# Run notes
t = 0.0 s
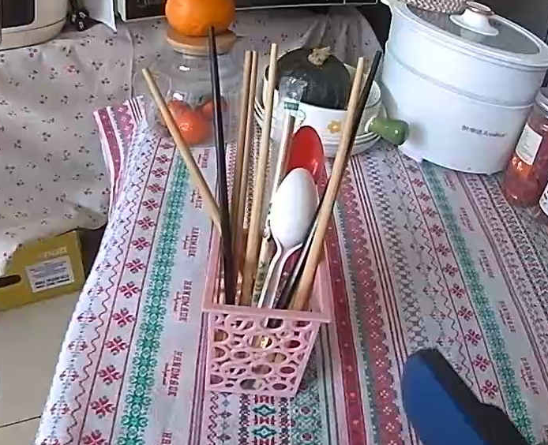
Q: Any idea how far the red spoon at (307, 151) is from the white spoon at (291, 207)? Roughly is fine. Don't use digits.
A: Four centimetres
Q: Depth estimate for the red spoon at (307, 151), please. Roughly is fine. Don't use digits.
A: Thirty-two centimetres
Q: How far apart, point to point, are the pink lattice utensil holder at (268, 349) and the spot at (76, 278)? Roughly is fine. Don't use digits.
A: Fifty-four centimetres
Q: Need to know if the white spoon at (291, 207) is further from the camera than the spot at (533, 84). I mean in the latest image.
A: No
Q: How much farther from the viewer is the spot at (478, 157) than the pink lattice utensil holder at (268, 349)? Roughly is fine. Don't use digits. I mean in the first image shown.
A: Twenty-seven centimetres
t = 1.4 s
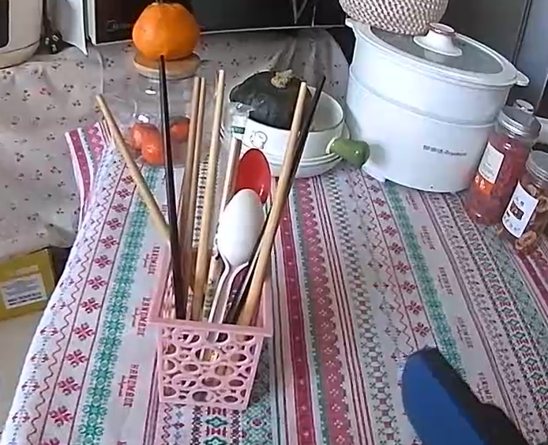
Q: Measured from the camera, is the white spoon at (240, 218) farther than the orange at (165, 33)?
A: No
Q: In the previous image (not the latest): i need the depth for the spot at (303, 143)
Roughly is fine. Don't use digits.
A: Thirty-two centimetres
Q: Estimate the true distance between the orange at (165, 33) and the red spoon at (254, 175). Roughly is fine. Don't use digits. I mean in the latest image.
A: Twenty-seven centimetres
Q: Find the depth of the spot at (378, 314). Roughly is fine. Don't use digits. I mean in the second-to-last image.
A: Forty-two centimetres
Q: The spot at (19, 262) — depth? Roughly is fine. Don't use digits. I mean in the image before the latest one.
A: Sixty-seven centimetres
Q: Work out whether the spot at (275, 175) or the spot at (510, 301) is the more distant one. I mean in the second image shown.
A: The spot at (275, 175)
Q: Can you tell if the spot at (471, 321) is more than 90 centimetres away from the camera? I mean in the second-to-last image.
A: No
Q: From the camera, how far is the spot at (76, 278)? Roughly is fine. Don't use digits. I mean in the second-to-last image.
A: Seventy-four centimetres
